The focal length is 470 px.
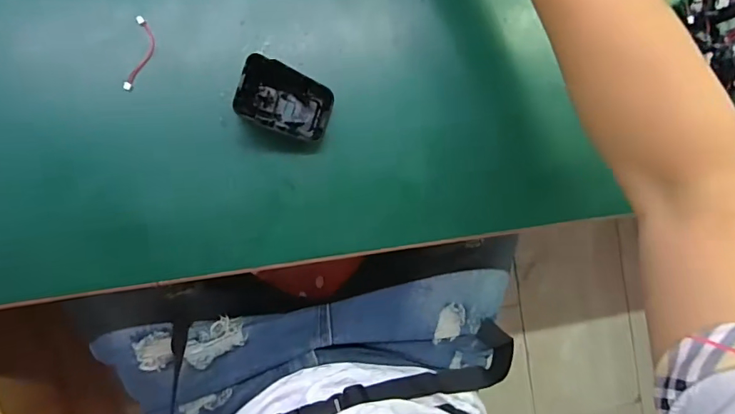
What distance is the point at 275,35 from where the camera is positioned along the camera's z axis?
0.35m

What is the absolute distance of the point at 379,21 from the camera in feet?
1.19

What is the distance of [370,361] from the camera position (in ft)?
1.56

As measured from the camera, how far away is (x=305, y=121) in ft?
1.15

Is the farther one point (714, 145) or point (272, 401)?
point (272, 401)

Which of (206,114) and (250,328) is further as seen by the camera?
(250,328)

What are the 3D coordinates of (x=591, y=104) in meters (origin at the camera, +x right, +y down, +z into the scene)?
(0.148, -0.068, 0.308)

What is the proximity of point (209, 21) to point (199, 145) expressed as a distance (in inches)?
3.59

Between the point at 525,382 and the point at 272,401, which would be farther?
the point at 525,382

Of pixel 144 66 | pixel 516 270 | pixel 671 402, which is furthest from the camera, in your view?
pixel 516 270

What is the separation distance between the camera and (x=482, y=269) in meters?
0.49

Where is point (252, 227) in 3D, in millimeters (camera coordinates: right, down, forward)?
(-87, 15, 351)

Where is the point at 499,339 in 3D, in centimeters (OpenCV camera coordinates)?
(14.9, 14.9, 52.3)

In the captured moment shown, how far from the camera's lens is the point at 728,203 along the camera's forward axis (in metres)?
0.25

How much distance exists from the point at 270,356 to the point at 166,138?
232 mm

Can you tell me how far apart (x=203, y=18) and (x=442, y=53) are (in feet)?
0.60

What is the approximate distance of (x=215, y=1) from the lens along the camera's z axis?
0.34 m

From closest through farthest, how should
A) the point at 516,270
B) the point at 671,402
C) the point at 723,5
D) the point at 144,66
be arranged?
the point at 671,402, the point at 144,66, the point at 723,5, the point at 516,270

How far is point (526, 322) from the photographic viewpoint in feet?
3.94

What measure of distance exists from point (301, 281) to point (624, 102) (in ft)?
1.45

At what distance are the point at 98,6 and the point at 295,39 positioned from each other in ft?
0.44

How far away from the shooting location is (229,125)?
0.34 metres

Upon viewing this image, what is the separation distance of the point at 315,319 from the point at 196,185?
19.8cm
